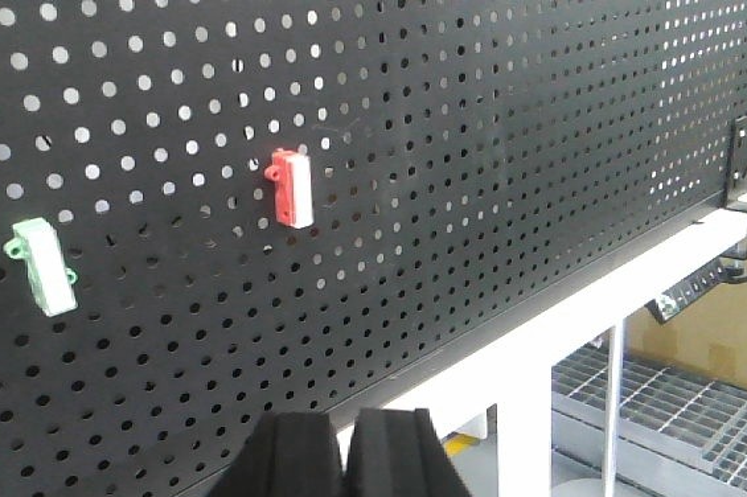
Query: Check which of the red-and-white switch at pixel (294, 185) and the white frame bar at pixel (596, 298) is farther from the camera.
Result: the white frame bar
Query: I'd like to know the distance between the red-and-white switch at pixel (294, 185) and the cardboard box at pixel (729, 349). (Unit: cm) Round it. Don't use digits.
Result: one hundred thirty-eight centimetres
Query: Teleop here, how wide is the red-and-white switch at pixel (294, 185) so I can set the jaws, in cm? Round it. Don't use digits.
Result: two centimetres
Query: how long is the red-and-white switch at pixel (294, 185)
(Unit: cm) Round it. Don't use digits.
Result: four centimetres
